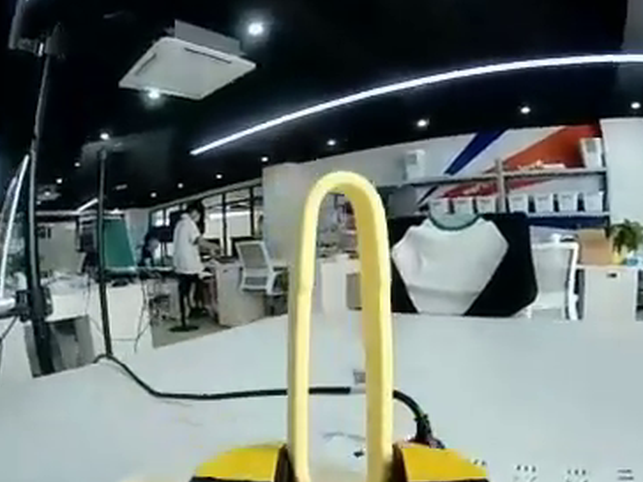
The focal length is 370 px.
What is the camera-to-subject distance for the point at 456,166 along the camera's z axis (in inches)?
194.96

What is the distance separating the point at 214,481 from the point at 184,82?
353.6 centimetres

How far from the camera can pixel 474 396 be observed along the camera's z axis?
1.193 feet

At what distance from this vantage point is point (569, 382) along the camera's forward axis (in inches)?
13.88

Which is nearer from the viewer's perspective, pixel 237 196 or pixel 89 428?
pixel 89 428

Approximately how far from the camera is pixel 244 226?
571.1cm

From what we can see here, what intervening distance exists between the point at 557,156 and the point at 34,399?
17.043ft

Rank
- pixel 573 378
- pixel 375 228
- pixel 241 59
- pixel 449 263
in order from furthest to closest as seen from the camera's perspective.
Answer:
pixel 241 59
pixel 449 263
pixel 573 378
pixel 375 228

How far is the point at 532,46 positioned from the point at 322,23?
203.1 centimetres

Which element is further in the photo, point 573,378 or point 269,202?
point 269,202

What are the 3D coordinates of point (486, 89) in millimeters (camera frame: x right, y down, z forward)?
(2007, -1939, 4039)

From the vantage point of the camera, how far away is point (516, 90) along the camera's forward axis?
3.961m

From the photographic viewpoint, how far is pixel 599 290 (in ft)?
6.057

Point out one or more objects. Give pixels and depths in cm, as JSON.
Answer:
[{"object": "power strip", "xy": [574, 477], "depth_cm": 18.1}]

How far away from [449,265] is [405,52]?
3168 millimetres

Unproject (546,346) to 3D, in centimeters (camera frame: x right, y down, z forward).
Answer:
(36.0, 16.3, 49.9)

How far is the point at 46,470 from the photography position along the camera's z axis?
206 mm

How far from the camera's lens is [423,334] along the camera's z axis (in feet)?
2.165
